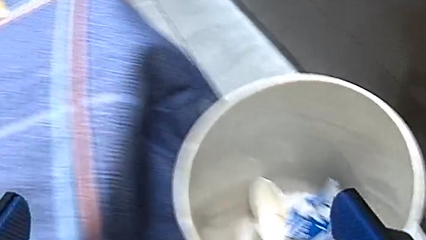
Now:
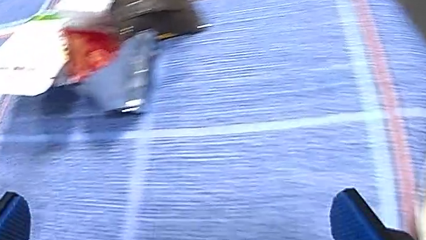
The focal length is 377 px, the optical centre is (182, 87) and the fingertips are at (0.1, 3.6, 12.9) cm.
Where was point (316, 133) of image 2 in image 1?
[15, 137]
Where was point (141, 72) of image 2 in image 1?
out of view
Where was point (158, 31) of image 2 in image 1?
out of view
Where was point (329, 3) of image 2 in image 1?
[50, 20]
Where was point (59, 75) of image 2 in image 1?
out of view
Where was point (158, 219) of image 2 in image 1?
out of view
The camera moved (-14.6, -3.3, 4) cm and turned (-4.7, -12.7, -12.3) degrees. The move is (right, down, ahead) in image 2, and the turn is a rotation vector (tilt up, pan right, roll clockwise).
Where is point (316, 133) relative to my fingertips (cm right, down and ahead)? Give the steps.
Same point in image 1: (15, 137)
Lens distortion: too large to triangulate
Depth ≈ 22.1 cm
Right of the camera ≈ 8.3 cm
Down from the camera ≈ 2.8 cm
From the fingertips = (right, down, depth) − fingertips = (8.3, 2.8, 22.1) − (0.1, 3.6, 12.9) = (8.2, -0.8, 9.2) cm
Between the fingers? no
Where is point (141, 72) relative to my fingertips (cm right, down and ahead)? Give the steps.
Same point in image 1: out of view, so can't triangulate
Depth ≈ 28.4 cm
Right of the camera = (x − centre x) × depth / focal length = (141 − 182) × 28.4 / 377 = -3.1 cm
Down from the camera = (y − centre y) × depth / focal length = (72 − 87) × 28.4 / 377 = -1.1 cm
From the fingertips = (right, down, depth) − fingertips = (-3.1, -1.1, 28.4) − (0.1, 3.6, 12.9) = (-3.2, -4.7, 15.5) cm
Between the fingers? no
